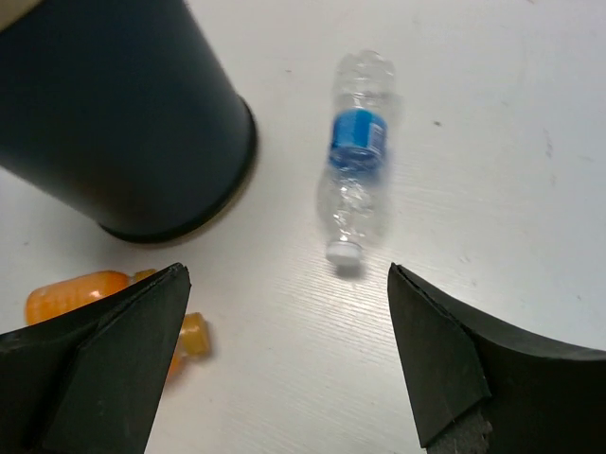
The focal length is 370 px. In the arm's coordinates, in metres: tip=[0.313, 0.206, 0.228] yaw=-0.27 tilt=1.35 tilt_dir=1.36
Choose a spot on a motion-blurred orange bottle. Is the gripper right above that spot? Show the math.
Motion-blurred orange bottle: at (49, 302)
Going straight down, the gripper lands at: (352, 351)
Offset right in the picture ≈ -0.274 m
Offset up in the picture ≈ 0.040 m
Picture right, in the arm's axes = (cos(yaw), sin(yaw)) = (cos(-0.27), sin(-0.27)) = (0.964, -0.267)
Picture up, in the arm's axes = (-sin(yaw), cos(yaw)) = (0.267, 0.964)
Move = offset right * picture right + offset up * picture up = -0.274 * (0.964, -0.267) + 0.040 * (0.267, 0.964) = (-0.253, 0.112) m
New position = tip + move = (0.313, 0.206) + (-0.253, 0.112) = (0.060, 0.318) m
Length of the move = sqrt((-0.253)^2 + 0.112^2) = 0.277 m
Lined up (within 0.02 m)? 0.277 >= 0.02, so no
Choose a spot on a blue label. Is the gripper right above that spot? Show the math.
Blue label: at (358, 130)
Going straight down, the gripper lands at: (352, 351)
Offset right in the picture ≈ 0.024 m
Offset up in the picture ≈ 0.193 m
Picture right, in the arm's axes = (cos(yaw), sin(yaw)) = (cos(-0.27), sin(-0.27)) = (0.964, -0.267)
Picture up, in the arm's axes = (-sin(yaw), cos(yaw)) = (0.267, 0.964)
Move = offset right * picture right + offset up * picture up = 0.024 * (0.964, -0.267) + 0.193 * (0.267, 0.964) = (0.075, 0.180) m
New position = tip + move = (0.313, 0.206) + (0.075, 0.180) = (0.388, 0.386) m
Length of the move = sqrt(0.075^2 + 0.180^2) = 0.195 m
Lined up (within 0.02 m)? 0.195 >= 0.02, so no
